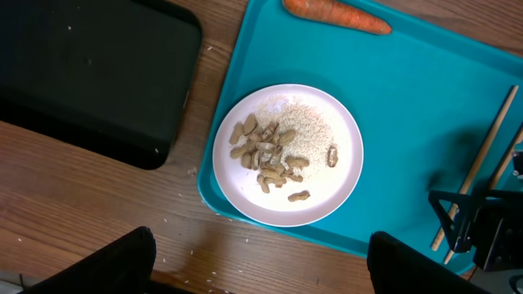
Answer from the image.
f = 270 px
For a two-finger grasp, how wide is the white plate? -> About 19 centimetres, judging by the image.
Looking at this photo, what's the depth of the white plate? -> Close to 36 centimetres.
